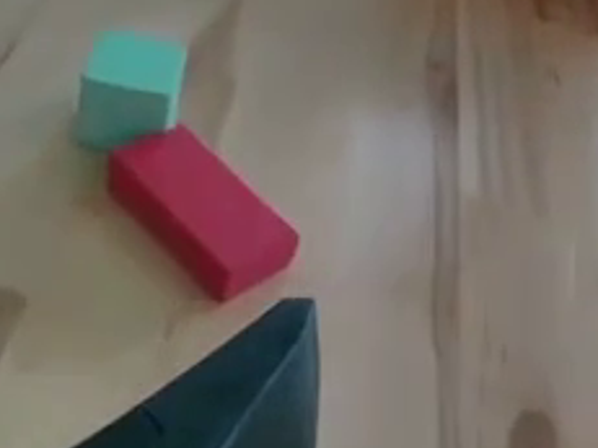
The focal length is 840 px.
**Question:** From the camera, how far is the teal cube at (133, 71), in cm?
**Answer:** 28 centimeters from the camera.

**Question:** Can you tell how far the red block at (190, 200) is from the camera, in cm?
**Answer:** It's 27 centimeters away.

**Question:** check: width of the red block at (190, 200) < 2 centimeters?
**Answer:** no

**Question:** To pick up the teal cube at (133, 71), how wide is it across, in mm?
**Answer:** Somewhere near 31 millimeters.

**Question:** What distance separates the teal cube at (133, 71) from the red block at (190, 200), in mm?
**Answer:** Just about 48 millimeters.

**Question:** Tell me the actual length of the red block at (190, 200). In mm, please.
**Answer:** I'd say 62 millimeters.

